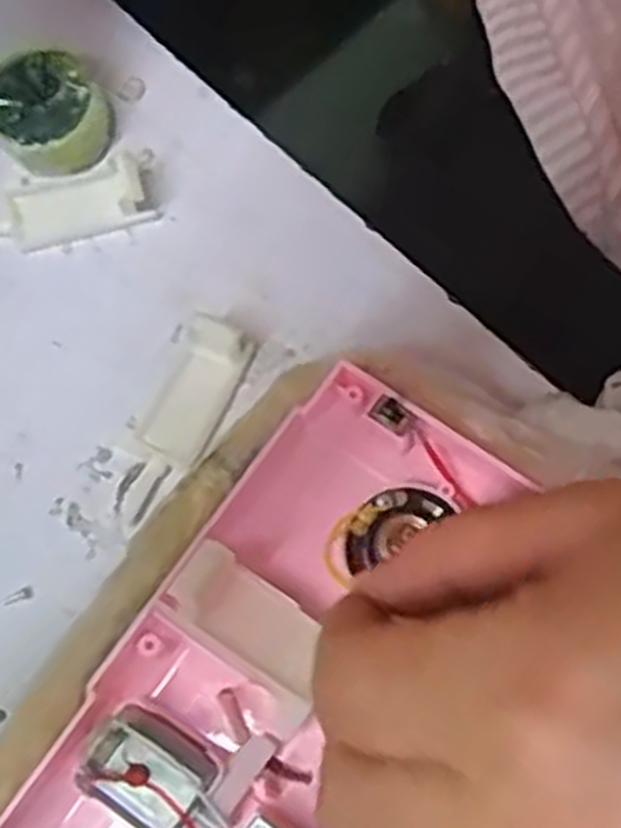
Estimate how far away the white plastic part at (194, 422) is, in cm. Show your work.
Edge pixels: (227, 322), (124, 530)
Actual size ≈ 6.3 cm
Size in the image = sqrt((227 - 124)^2 + (530 - 322)^2) = 232 px
Focal length ≈ 1000 px
Depth = focal length * actual size / size in the image = 1000 * 6.3 / 232 = 27.2 cm
